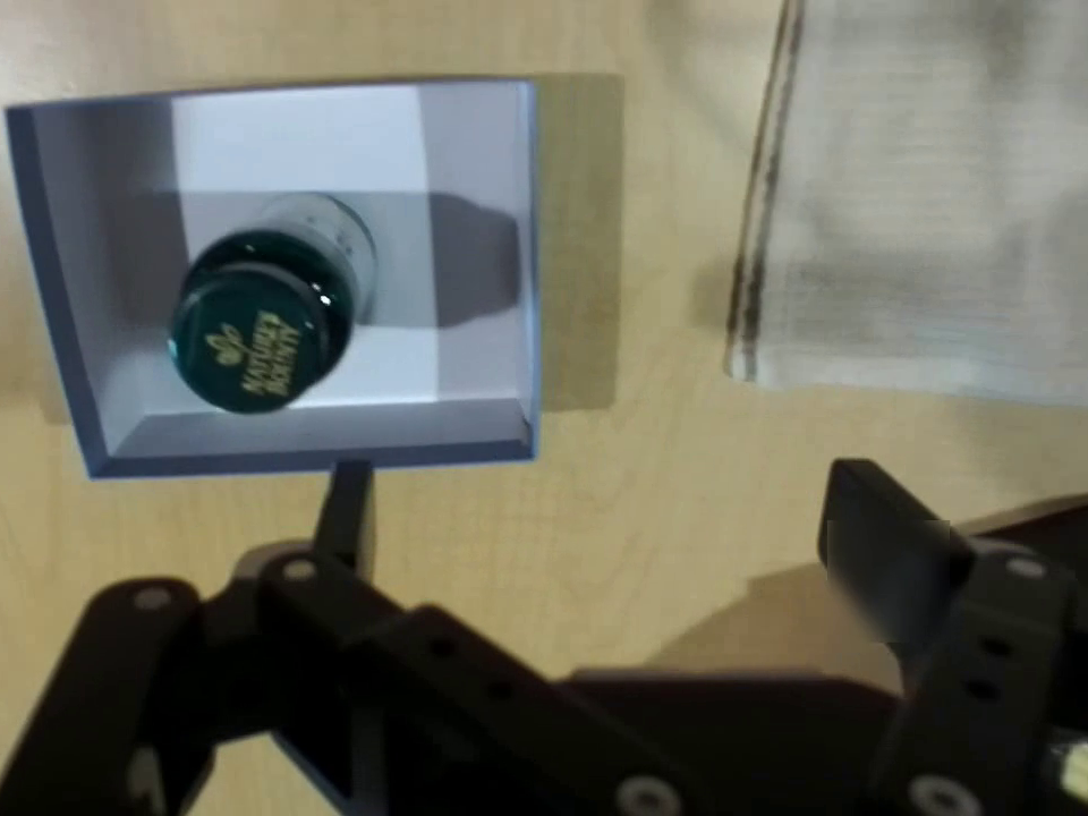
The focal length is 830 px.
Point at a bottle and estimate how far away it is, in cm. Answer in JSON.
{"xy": [279, 281], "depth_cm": 21.1}
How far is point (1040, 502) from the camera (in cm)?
35.6
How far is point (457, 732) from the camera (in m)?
0.080
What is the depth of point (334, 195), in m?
0.303
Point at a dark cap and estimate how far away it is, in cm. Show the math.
Position in the image: (248, 324)
Edges: (170, 337), (328, 337)
Size in pixels = 328 - 170 = 158 px
Physical size: about 4.0 cm
Depth = focal length * physical size / size in pixels = 830 * 4.0 / 158 = 21.0 cm
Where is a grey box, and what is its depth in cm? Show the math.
Position in the image: (149, 171)
Edges: (271, 88), (286, 471)
Size in pixels = sqrt((286 - 271)^2 + (471 - 88)^2) = 383 px
Physical size: about 13.3 cm
Depth = focal length * physical size / size in pixels = 830 * 13.3 / 383 = 28.8 cm
